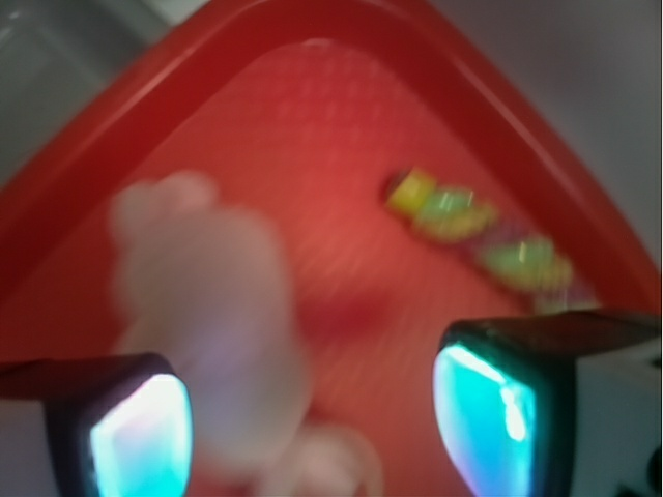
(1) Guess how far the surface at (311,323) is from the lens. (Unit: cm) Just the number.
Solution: 10.9
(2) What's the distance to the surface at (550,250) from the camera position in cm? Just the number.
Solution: 10.4
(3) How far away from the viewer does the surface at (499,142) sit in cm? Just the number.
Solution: 11.3
